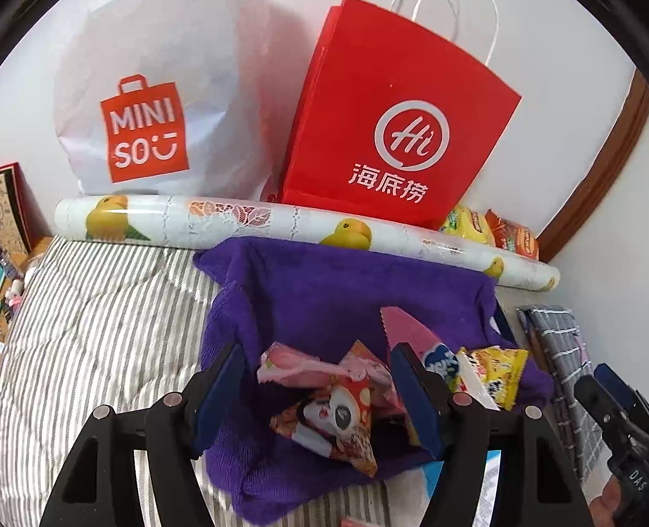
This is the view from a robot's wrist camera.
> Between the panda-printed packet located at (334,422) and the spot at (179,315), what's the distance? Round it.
16 cm
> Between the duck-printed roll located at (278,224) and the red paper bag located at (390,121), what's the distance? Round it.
15 cm
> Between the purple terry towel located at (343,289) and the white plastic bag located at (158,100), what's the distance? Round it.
26 cm
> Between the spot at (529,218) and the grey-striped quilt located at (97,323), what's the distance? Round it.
81 cm
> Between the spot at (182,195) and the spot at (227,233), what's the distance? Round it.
6 cm
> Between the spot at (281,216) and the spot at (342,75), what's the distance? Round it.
15 cm
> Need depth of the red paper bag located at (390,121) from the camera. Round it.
23 cm
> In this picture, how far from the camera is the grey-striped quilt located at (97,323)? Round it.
17 cm
